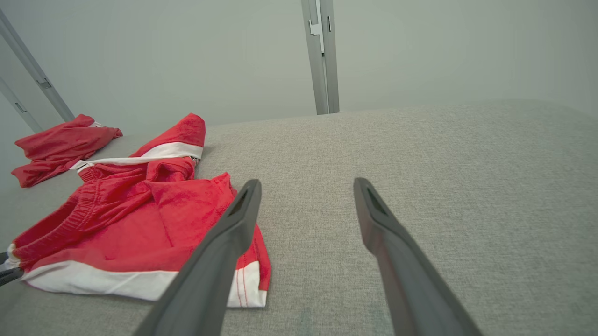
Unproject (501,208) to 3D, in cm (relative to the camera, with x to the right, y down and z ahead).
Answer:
(17.8, 3.7, 19.8)

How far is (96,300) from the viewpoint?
0.193m

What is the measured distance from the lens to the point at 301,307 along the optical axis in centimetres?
16.3

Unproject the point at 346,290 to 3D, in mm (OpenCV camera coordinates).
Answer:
(35, 90, 166)

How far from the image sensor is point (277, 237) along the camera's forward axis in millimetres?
211

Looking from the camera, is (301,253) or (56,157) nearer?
(301,253)

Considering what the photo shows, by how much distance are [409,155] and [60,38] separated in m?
1.098

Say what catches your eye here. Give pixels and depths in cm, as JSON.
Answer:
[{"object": "garment", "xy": [140, 224], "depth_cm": 24.8}]

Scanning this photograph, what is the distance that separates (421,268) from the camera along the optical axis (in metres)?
0.064

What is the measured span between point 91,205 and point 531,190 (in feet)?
1.487

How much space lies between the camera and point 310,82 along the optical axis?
0.688m

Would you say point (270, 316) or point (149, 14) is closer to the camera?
point (270, 316)

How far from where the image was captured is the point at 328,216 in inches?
8.67

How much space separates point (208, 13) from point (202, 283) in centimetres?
74.9

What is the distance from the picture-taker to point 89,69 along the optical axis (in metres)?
0.766

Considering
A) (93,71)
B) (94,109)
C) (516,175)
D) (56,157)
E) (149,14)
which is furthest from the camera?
(94,109)

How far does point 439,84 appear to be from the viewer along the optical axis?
641 mm

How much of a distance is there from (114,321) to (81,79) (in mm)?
987
